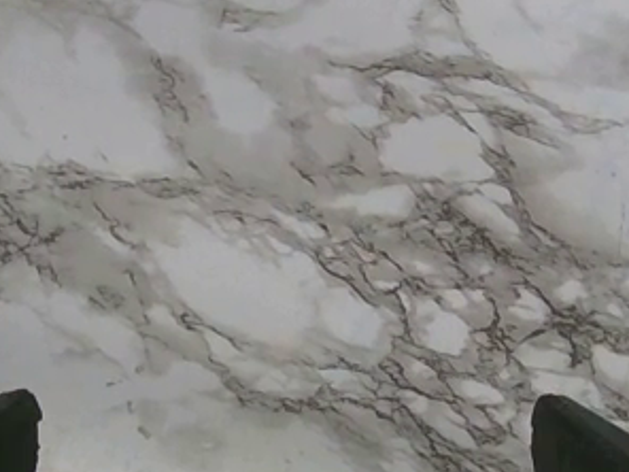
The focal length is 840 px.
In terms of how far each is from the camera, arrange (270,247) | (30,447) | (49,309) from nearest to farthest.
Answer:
(30,447) → (49,309) → (270,247)

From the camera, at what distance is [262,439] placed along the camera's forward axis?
357 mm

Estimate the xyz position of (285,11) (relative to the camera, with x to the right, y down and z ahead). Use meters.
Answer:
(-0.015, -0.119, 0.458)

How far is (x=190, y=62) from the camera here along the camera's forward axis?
0.44m

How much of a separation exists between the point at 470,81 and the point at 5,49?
0.789 feet

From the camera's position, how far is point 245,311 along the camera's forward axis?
382mm

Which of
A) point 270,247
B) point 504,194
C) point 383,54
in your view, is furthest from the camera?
point 383,54

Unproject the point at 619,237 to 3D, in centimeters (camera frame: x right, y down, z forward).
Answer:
(15.5, 0.1, 42.3)

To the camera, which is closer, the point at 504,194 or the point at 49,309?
the point at 49,309

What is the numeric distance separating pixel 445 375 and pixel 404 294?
43mm

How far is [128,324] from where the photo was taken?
373 mm

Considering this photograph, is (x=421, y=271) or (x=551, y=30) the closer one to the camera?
(x=421, y=271)

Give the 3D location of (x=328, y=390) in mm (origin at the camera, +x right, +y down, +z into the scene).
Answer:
(6, 69, 370)

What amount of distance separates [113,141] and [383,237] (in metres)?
0.14

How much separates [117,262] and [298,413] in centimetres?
10.8

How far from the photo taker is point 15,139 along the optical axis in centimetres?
40.6

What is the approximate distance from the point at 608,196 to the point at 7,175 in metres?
0.30

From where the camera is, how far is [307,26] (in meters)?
0.46

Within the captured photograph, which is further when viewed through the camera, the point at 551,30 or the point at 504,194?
the point at 551,30

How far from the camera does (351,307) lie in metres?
0.39

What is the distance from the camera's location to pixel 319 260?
397 millimetres

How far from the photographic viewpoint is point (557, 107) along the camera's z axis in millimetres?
453

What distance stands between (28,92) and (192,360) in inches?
6.32
